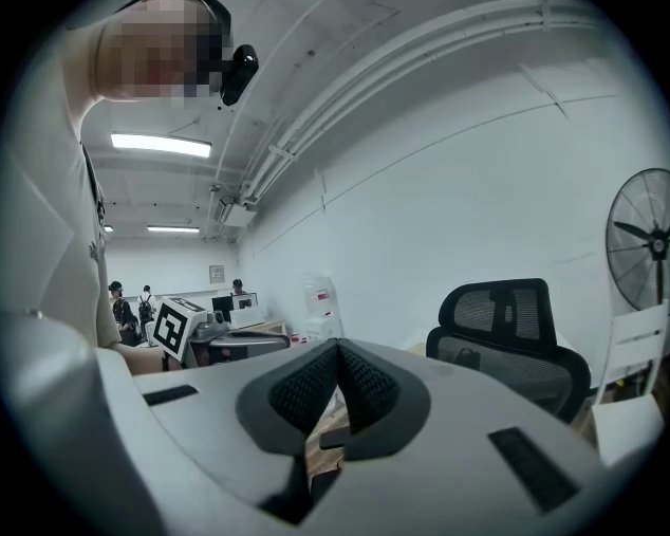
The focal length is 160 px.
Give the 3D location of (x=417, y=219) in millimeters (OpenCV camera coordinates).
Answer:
(665, -389, 1161)

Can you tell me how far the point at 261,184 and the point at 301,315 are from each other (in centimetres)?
218.4

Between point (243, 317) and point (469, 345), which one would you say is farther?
point (243, 317)

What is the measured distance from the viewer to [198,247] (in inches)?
170.60

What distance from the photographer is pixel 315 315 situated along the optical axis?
1763mm

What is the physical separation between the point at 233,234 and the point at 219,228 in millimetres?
664

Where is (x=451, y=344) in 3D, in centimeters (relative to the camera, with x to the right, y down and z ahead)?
(41.4, 27.4, 46.3)

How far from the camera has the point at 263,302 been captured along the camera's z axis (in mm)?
3554

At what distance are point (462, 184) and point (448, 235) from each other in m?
0.395

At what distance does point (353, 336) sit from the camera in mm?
1713

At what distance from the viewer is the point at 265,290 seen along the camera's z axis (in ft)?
11.077

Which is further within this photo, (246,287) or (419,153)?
(246,287)

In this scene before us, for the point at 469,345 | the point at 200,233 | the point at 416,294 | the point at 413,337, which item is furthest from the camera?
the point at 200,233

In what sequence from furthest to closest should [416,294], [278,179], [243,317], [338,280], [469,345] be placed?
[278,179]
[243,317]
[338,280]
[416,294]
[469,345]

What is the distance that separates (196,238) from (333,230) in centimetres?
523.9

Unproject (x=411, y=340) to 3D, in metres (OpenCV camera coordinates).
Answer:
(0.525, 0.505, 0.984)

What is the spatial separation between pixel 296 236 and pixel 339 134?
1552mm

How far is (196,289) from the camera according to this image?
4149 mm

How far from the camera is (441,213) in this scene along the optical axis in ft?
3.367

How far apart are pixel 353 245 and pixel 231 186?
288.6 centimetres

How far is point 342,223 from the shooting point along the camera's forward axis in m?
1.726

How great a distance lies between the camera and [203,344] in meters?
0.158

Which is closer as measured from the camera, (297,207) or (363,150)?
(363,150)
